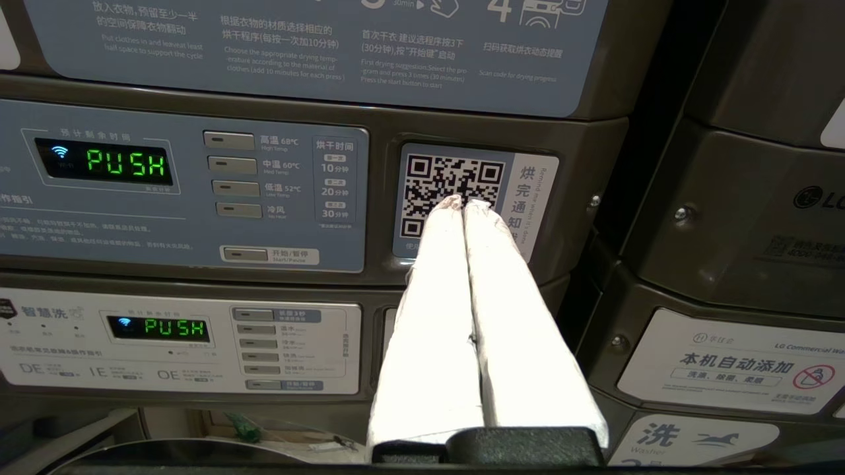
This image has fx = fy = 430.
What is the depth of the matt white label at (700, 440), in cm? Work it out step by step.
Actual size ≈ 15.1 cm
Opposite edges: (623, 439), (772, 441)
Apparent size = √((772 − 623)² + (441 − 439)²) = 149 px
Depth = focal length × actual size / apparent size = 430 × 15.1 / 149 = 43.6 cm
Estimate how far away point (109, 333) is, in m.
0.324
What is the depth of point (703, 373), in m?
0.387
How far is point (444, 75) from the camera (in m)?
0.237
